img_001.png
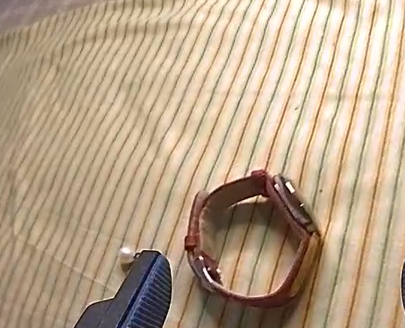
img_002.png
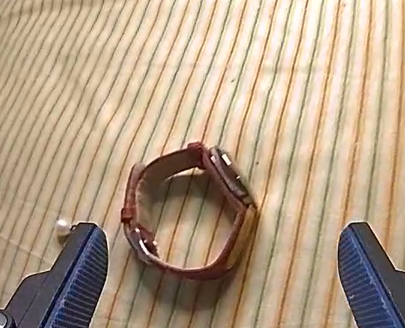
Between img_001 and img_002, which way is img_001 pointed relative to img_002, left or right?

left

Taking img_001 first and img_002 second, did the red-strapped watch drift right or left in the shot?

left

